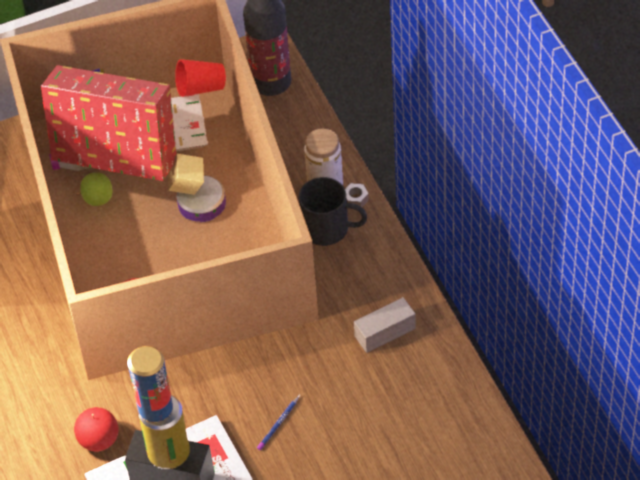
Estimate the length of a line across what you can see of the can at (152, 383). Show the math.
Real size ≈ 5.0 cm
Opposite edges: (133, 387), (167, 380)
Size in pixels = √((167 - 133)² + (387 - 380)²) = 35 px
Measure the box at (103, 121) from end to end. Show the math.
Real size ≈ 22.5 cm
Opposite edges: (45, 111), (174, 134)
Size in pixels = √((174 - 45)² + (134 - 111)²) = 131 px
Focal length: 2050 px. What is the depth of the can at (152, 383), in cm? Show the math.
Depth = focal length · real size / size in pixels = 2050 · 5.0 / 35 = 292.9 cm
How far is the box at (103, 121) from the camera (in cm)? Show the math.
Depth = focal length · real size / size in pixels = 2050 · 22.5 / 131 = 352.1 cm
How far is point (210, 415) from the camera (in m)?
3.365
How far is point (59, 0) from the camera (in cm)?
493.8
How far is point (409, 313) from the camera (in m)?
3.416
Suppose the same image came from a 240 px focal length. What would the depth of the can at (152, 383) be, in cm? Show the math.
Depth = focal length · real size / size in pixels = 240 · 5.0 / 35 = 34.3 cm
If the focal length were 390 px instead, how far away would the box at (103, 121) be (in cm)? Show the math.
Depth = focal length · real size / size in pixels = 390 · 22.5 / 131 = 67.0 cm
